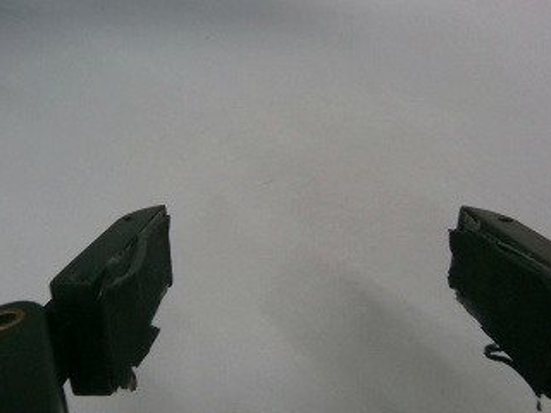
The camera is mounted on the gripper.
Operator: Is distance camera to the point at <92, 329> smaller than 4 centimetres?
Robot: no
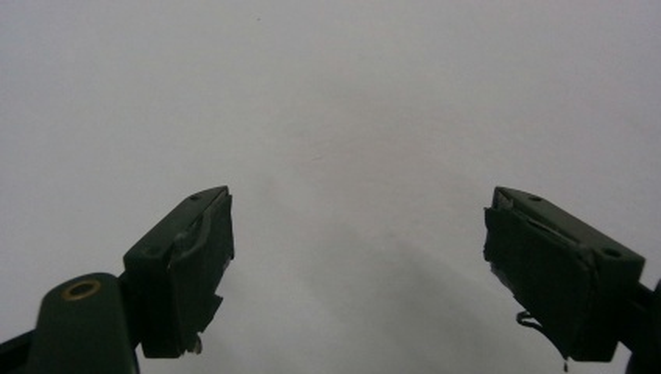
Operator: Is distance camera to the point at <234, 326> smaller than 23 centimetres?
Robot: yes
